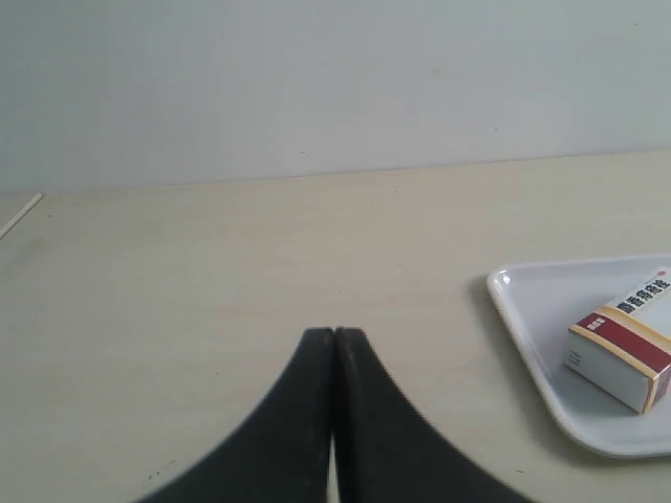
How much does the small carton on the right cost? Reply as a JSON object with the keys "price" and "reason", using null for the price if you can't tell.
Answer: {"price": null, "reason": "The photo doesn't show what the carton costs."}
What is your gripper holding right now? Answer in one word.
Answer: Nothing
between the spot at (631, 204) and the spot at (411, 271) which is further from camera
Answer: the spot at (631, 204)
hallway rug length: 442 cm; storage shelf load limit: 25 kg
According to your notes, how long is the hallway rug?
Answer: It's 442 cm long.
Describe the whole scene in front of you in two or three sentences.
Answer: A mostly bare, light wood-coloured tabletop stretches out in front of a plain pale wall. On the right, a shallow white tray holds a small white carton with red and yellowish markings. Something dark pokes up from the bottom edge of the view, and a thin pale strip lies at the far left.
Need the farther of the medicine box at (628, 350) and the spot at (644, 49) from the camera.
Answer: the spot at (644, 49)
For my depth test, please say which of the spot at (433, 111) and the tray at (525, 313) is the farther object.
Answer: the spot at (433, 111)
